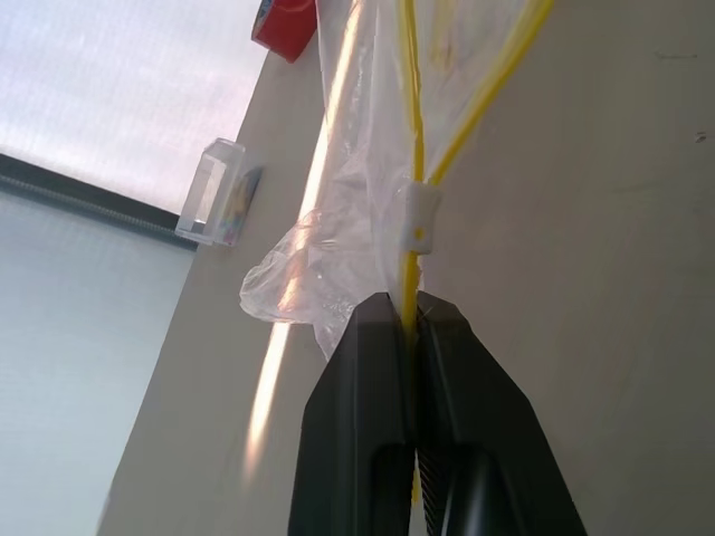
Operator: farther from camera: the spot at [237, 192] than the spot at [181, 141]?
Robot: No
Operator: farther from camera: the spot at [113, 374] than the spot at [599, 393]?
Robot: Yes
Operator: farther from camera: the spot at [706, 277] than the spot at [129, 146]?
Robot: No
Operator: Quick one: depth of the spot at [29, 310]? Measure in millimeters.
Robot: 749 mm
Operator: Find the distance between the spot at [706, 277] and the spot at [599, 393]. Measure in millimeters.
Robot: 32 mm
